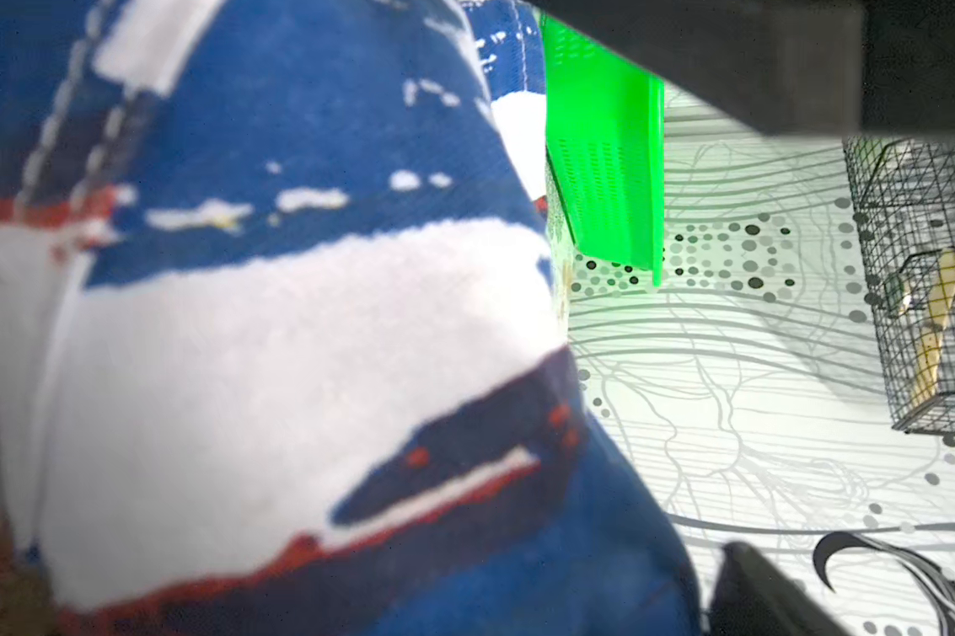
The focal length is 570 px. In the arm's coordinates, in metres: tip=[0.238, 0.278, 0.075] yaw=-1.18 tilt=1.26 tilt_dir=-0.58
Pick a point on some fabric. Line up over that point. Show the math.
Fabric: pixel (116, 178)
Going straight down, the gripper lands at: (160, 517)
Gap right in the picture ≈ -0.056 m
Gap up in the picture ≈ 0.052 m
Picture right, in the arm's axes = (cos(yaw), sin(yaw)) = (cos(-1.18), sin(-1.18)) = (0.381, -0.925)
Picture up, in the arm's axes = (-sin(yaw), cos(yaw)) = (0.925, 0.381)
Move = gap right × picture right + gap up × picture up = -0.056 × (0.381, -0.925) + 0.052 × (0.925, 0.381) = (0.027, 0.072) m
Goal = tip + move = (0.238, 0.278) + (0.027, 0.072) = (0.265, 0.350) m
Length of the move = √(0.027² + 0.072²) = 0.077 m
Lined up to begin with (within 0.02 m)? 0.077 ≥ 0.02, so no
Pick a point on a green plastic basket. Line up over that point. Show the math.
Green plastic basket: pixel (605, 97)
Going straight down, the gripper lands at: (160, 517)
Gap right in the picture ≈ 0.342 m
Gap up in the picture ≈ 0.195 m
Picture right, in the arm's axes = (cos(yaw), sin(yaw)) = (cos(-1.18), sin(-1.18)) = (0.381, -0.925)
Picture up, in the arm's axes = (-sin(yaw), cos(yaw)) = (0.925, 0.381)
Move = gap right × picture right + gap up × picture up = 0.342 × (0.381, -0.925) + 0.195 × (0.925, 0.381) = (0.311, -0.242) m
Goal = tip + move = (0.238, 0.278) + (0.311, -0.242) = (0.549, 0.036) m
Length of the move = √(0.311² + (-0.242)²) = 0.394 m
Lined up to begin with (within 0.02 m)? 0.394 ≥ 0.02, so no
